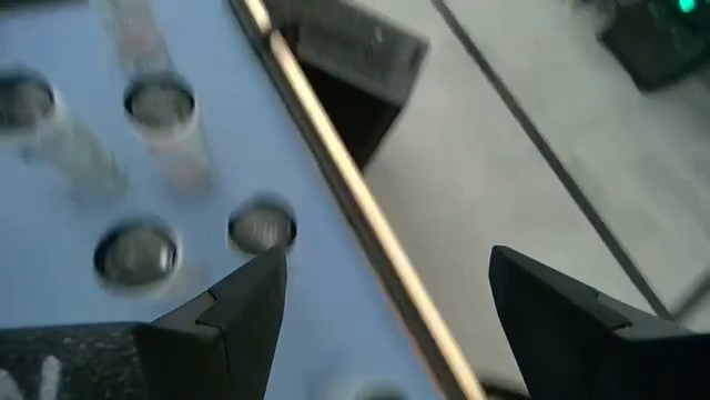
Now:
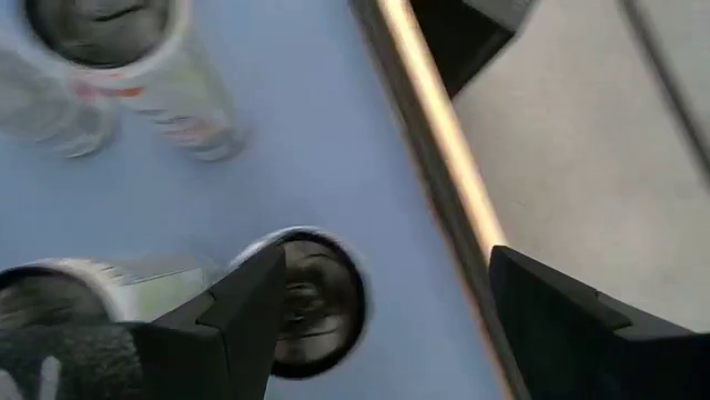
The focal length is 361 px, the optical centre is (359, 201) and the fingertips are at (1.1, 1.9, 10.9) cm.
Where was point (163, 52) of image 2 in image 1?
[189, 125]
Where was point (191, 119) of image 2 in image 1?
[189, 161]
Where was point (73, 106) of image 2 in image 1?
[110, 163]
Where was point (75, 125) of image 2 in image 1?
[110, 174]
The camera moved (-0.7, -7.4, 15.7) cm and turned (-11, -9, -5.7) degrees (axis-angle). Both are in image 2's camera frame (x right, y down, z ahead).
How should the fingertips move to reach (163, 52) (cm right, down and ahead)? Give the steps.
Match in image 1: (189, 125)
Lens distortion: small
Corrected for the turn = (189, 125) rotated by (11, 9, 5.7) degrees = (257, 41)
Parallax in x = 257 - 163 = 94 px
Pixels from centre = 257 - 359 = -102 px
Depth = (focal length * move right - pixels from centre * move ahead) / parallax = (361 * (-0.7) - (-102) * 15.7) / 94 = (-252.7 - (-1601.4)) / 94 = 1348.7 / 94 = 14.3 cm
Right of the camera = (x - centre x) * depth / focal length = (163 - 359) * 14.3 / 361 = -7.8 cm
Down from the camera = (y - centre y) * depth / focal length = (52 - 201) * 14.3 / 361 = -5.9 cm
Offset = (right, down, depth) - fingertips = (-7.8, -5.9, 14.3) - (1.1, 1.9, 10.9) = (-8.9, -7.8, 3.4) cm
Between the fingers? no
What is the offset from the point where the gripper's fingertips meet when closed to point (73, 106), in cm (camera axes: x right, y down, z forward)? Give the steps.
Match in image 1: (110, 163)
Lens distortion: small
Corrected for the turn = (110, 163) rotated by (11, 9, 5.7) degrees = (185, 76)
Parallax in x = 185 - 73 = 112 px
Pixels from centre = 185 - 359 = -174 px
Depth = (focal length * move right - pixels from centre * move ahead) / parallax = (361 * (-0.7) - (-174) * 15.7) / 112 = (-252.7 - (-2731.8)) / 112 = 2479.1 / 112 = 22.1 cm
Right of the camera: about -17.8 cm
Down from the camera: about -5.9 cm
Offset = (right, down, depth) - fingertips = (-17.8, -5.9, 22.1) - (1.1, 1.9, 10.9) = (-18.9, -7.8, 11.2) cm
Between the fingers? no
